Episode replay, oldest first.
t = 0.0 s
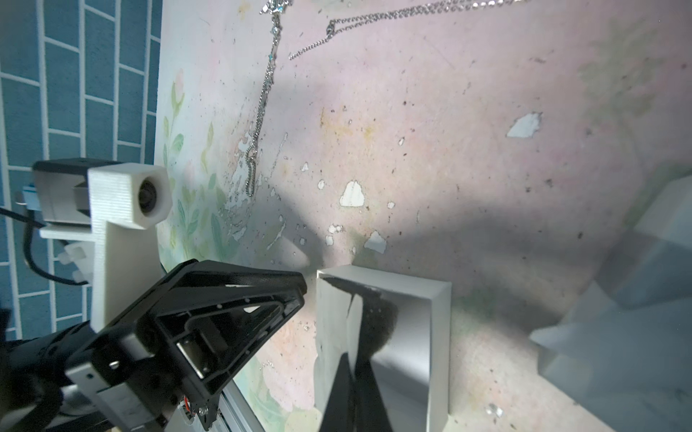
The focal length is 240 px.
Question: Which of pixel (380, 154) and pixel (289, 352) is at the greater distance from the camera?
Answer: pixel (289, 352)

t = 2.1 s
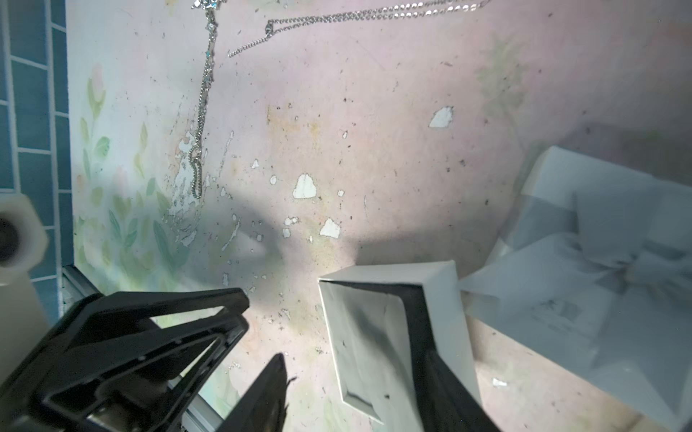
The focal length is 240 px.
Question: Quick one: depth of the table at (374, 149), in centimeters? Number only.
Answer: 15

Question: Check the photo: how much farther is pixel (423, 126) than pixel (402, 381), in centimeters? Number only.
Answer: 4

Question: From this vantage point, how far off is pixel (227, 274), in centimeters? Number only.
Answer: 23

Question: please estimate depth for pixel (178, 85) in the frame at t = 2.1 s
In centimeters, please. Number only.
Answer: 25

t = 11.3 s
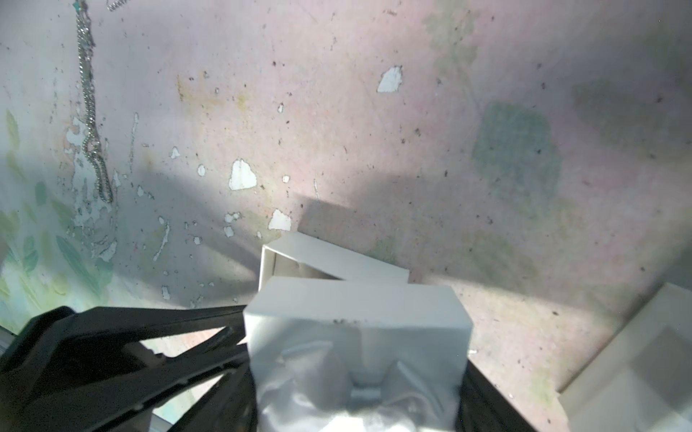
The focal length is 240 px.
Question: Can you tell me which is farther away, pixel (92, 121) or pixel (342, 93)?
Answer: pixel (92, 121)

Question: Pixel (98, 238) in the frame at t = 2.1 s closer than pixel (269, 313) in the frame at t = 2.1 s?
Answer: no

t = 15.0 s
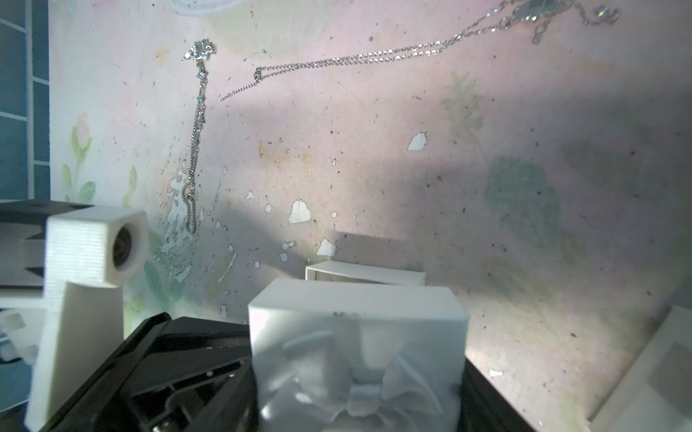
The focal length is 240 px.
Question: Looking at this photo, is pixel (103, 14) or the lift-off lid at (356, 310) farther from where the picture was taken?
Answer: pixel (103, 14)

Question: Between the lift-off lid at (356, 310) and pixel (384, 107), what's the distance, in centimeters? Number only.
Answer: 14

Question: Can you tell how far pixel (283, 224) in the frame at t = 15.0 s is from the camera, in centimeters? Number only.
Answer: 20

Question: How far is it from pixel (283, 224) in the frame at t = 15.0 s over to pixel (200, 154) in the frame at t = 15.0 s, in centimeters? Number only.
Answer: 12

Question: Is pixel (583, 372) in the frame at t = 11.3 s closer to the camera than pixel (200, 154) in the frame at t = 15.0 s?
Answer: yes

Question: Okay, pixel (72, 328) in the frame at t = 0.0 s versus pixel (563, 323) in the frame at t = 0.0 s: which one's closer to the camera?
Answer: pixel (563, 323) in the frame at t = 0.0 s

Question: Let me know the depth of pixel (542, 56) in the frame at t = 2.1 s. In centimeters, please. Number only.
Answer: 11

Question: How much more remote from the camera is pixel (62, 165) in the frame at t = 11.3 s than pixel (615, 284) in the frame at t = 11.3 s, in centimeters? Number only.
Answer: 10

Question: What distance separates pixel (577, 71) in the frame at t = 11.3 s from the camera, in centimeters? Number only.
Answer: 9

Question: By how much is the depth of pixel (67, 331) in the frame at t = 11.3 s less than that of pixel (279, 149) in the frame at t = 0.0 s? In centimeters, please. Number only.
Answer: 10

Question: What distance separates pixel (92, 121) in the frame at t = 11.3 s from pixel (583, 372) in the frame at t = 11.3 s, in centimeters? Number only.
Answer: 34

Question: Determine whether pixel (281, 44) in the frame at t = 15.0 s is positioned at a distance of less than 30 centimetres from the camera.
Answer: yes

